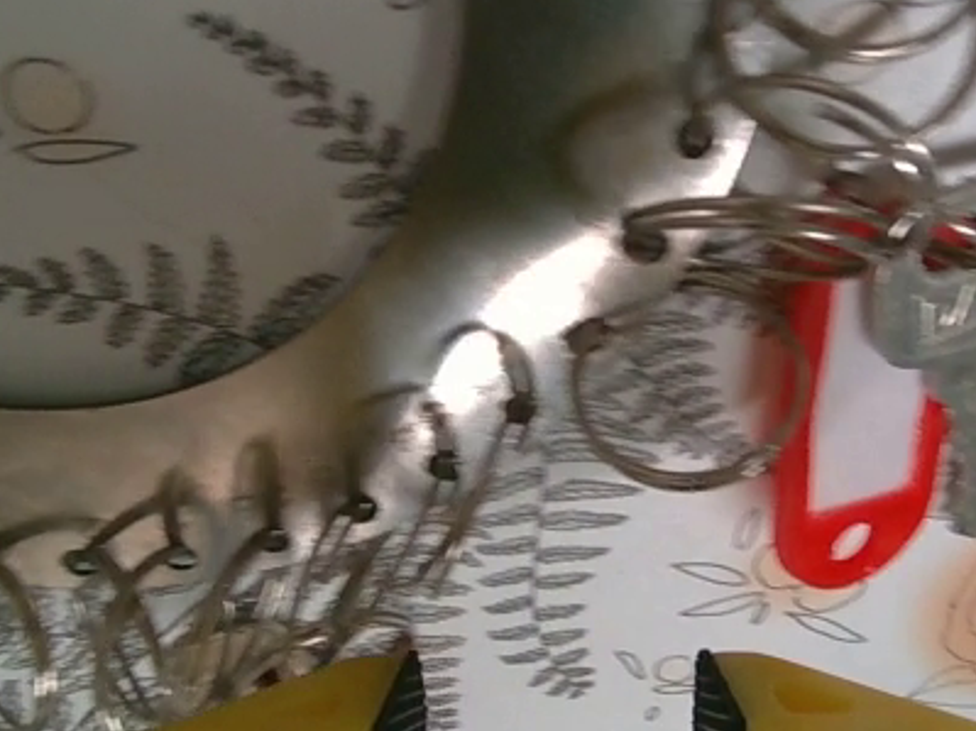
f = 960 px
To aim at the red tag at (854, 455), where should the TCP go, across and up or down? Use centimetres. Roughly is fine. Reply in plain English. Answer: Pointing the fingers straight at the red tag at (854, 455) calls for a shift of 3 cm right and 1 cm up.
Estimate the distance from the camera to the red tag at (854, 455). Use centimetres. Roughly is fine. Reply in plain English. Answer: The distance from the camera to the red tag at (854, 455) comes out to 11 cm.
